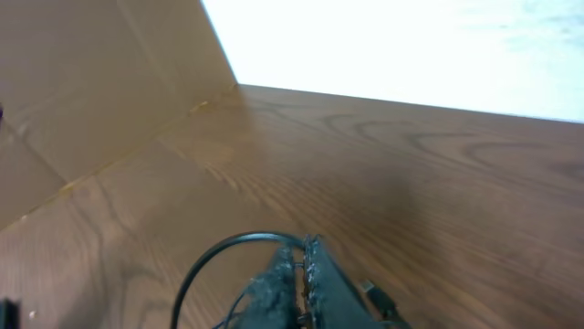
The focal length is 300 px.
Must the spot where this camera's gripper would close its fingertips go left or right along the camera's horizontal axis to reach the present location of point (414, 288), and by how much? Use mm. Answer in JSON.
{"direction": "right", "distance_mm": 132}

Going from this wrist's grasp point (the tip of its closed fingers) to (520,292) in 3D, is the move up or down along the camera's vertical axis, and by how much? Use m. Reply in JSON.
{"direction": "down", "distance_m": 0.087}

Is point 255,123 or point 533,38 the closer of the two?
point 533,38

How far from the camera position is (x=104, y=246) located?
54.6 cm

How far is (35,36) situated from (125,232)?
1.768 ft

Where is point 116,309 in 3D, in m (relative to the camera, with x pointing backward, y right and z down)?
(-0.418, -0.247, 0.209)

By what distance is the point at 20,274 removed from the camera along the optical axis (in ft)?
1.847

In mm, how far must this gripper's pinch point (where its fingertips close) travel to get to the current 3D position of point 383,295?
261

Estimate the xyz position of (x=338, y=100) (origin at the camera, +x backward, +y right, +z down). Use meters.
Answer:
(-0.701, 0.115, -0.149)

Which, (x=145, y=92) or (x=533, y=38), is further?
(x=145, y=92)

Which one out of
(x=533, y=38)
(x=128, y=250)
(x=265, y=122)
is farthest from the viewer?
(x=265, y=122)

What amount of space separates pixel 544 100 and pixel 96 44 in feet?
3.181

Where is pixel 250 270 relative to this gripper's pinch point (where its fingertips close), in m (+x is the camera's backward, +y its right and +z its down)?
(-0.300, -0.052, 0.109)

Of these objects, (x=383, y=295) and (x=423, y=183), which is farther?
(x=423, y=183)

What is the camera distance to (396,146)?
19.64 inches

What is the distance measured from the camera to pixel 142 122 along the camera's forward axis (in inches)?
35.09

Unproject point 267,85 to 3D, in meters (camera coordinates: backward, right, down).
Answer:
(-0.928, -0.068, -0.242)

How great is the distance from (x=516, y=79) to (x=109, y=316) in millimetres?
680

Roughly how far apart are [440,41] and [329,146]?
0.826 feet

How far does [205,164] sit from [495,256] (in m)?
0.545

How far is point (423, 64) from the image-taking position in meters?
0.521

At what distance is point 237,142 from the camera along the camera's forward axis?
0.698m

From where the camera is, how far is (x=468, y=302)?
0.283 metres

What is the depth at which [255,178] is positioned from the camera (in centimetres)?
56.0

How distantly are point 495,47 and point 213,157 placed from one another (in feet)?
1.823

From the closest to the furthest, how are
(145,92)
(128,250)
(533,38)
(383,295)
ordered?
(383,295), (533,38), (128,250), (145,92)

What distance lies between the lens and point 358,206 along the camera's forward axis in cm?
42.3
